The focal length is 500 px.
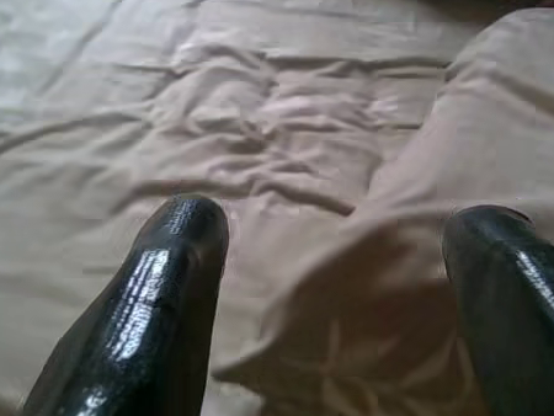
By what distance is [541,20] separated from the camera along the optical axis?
61.9 centimetres

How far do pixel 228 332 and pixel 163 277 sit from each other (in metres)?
0.333

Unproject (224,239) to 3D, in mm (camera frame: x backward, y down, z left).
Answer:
(-102, 6, 11)

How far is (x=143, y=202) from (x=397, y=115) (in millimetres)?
352

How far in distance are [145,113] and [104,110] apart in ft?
0.172

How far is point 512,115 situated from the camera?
46.0cm

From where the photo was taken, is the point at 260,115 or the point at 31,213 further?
the point at 260,115

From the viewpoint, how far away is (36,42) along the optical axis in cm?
75.3

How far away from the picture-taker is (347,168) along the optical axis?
56.8cm

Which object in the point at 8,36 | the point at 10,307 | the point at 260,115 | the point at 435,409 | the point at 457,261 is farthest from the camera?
the point at 8,36

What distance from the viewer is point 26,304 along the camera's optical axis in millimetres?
408

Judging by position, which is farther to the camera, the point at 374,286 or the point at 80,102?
the point at 80,102

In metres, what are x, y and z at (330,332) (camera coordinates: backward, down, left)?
(-0.342, 0.086, -0.036)

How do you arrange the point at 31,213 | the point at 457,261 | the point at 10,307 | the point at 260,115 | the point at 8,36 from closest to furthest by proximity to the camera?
the point at 457,261
the point at 10,307
the point at 31,213
the point at 260,115
the point at 8,36

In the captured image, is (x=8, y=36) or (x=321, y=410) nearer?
(x=321, y=410)

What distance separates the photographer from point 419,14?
88.5 cm

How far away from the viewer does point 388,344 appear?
0.334 metres

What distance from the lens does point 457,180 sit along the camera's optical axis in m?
0.373

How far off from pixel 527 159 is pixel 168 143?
379 millimetres

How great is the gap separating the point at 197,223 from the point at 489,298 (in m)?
0.052

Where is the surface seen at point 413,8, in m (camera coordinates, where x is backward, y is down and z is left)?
(-0.900, -0.370, -0.251)

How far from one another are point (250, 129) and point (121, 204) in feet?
0.611

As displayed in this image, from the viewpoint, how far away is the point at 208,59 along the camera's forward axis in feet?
2.424
